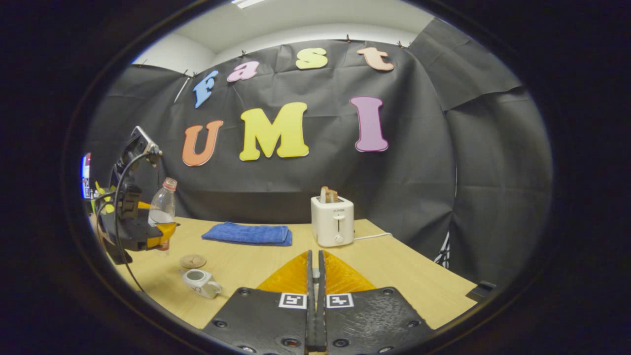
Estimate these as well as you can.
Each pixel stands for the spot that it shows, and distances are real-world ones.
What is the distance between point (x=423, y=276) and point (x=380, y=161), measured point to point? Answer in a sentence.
My estimate is 588 mm.
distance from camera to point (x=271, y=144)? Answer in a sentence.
It's 758 mm away.
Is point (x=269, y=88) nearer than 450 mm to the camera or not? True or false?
false
